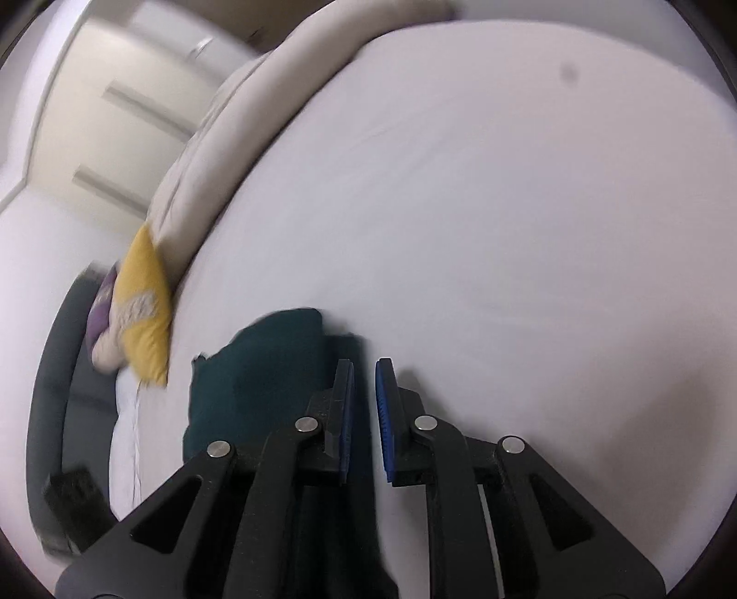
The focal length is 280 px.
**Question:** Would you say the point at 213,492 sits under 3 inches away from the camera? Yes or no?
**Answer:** Yes.

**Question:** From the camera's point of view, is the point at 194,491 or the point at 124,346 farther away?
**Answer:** The point at 124,346.

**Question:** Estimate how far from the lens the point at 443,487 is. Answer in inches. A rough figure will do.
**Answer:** About 2 inches.

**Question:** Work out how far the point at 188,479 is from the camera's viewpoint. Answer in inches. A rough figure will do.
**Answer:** About 2 inches.

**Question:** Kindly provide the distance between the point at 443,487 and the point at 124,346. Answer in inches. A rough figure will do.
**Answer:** About 32 inches.

